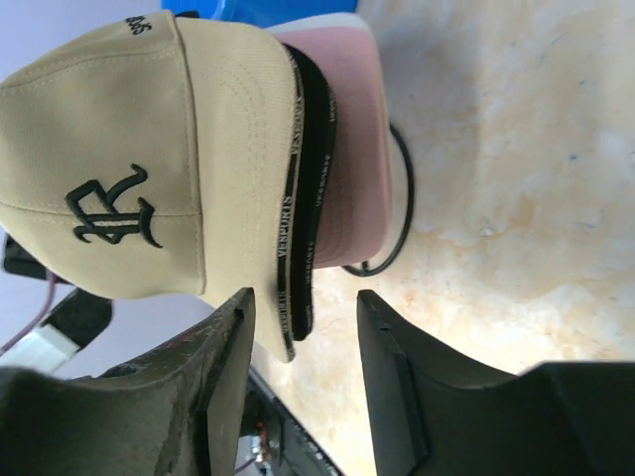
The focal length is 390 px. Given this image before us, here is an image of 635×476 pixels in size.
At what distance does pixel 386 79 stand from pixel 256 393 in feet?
1.664

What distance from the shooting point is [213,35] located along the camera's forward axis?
18.8 cm

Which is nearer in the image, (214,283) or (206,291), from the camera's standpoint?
(214,283)

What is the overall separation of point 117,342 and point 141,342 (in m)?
0.046

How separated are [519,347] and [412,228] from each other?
0.112 meters

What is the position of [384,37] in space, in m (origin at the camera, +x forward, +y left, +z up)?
(0.316, -0.055, 0.167)

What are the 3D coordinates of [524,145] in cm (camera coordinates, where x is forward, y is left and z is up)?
(21.2, -11.4, 5.3)

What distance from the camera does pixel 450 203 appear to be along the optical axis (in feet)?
0.856

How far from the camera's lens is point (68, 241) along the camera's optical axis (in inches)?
8.02

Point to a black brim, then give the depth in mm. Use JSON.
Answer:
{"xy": [315, 199], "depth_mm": 153}

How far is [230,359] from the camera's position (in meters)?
0.103

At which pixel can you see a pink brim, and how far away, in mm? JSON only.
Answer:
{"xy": [352, 139], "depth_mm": 174}

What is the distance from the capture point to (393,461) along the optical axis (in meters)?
0.089

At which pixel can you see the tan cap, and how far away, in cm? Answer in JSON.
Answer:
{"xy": [119, 148], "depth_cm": 19.0}

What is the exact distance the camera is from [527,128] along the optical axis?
210 millimetres

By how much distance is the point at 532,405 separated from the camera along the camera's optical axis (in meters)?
0.039

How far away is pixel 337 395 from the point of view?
40.9 cm

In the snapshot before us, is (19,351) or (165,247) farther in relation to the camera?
(19,351)

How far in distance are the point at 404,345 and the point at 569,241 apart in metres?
0.150

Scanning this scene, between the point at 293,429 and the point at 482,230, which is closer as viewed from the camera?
the point at 482,230
